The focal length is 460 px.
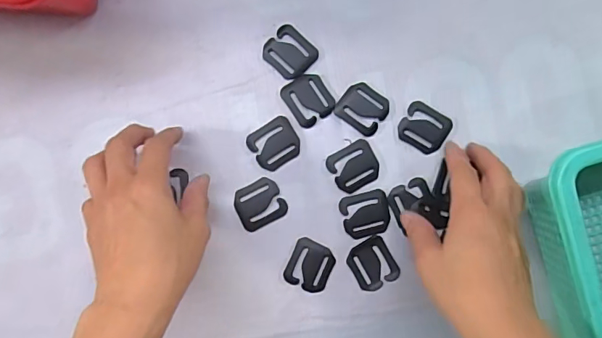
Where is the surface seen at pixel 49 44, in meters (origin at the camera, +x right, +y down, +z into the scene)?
(-0.200, -0.099, 0.362)

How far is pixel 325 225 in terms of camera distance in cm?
37.1

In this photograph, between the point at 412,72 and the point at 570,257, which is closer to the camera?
the point at 570,257

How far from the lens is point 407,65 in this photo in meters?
0.374

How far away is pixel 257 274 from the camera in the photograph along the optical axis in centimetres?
37.1

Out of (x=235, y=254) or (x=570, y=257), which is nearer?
(x=570, y=257)

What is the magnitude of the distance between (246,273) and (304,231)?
57 mm

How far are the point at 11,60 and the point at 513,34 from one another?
40.4 centimetres

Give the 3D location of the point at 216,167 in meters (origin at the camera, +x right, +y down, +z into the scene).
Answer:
(-0.069, -0.001, 0.371)

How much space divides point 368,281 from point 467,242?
0.110 meters

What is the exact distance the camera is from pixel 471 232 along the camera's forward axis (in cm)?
28.5

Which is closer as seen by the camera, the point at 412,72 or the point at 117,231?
the point at 117,231

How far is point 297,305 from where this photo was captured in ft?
1.211

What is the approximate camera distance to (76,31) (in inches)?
14.34

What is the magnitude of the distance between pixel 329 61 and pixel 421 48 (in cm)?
7.7

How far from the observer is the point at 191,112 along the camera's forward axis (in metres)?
0.369

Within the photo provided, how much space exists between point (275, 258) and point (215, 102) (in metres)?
0.136

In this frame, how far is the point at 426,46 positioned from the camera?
1.236 feet

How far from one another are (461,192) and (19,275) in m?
0.351

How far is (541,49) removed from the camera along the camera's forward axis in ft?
1.229

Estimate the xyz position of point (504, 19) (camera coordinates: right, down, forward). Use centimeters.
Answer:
(16.8, -12.4, 37.6)
